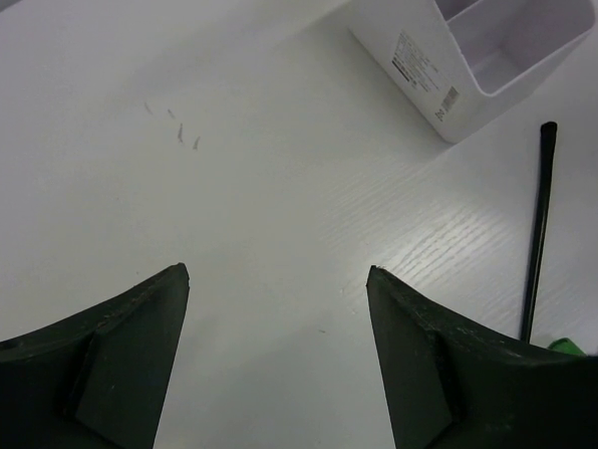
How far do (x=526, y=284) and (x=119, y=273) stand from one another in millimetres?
302

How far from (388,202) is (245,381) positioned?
16.8cm

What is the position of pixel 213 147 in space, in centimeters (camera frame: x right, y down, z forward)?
(-7.1, -6.3, 32.2)

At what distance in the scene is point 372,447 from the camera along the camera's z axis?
0.26 metres

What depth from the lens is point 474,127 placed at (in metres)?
0.29

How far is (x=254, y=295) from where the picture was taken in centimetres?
29.1

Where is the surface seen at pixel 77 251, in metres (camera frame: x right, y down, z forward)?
(-0.176, 0.022, 0.308)

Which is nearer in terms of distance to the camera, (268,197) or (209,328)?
(209,328)

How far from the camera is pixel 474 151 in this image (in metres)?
0.31

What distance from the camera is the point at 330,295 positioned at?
0.29 m

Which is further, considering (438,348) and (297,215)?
(297,215)

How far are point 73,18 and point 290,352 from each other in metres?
0.36

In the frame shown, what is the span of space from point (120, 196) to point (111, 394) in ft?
0.85

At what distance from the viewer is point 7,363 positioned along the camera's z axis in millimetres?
58

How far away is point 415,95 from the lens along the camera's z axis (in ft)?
1.00

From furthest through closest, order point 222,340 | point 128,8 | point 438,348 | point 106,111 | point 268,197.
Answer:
1. point 128,8
2. point 106,111
3. point 268,197
4. point 222,340
5. point 438,348

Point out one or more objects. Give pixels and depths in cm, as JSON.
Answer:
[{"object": "box", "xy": [477, 49], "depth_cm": 29.9}, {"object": "thin dark pencil", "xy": [538, 225], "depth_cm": 28.7}]

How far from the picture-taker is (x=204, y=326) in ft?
0.94
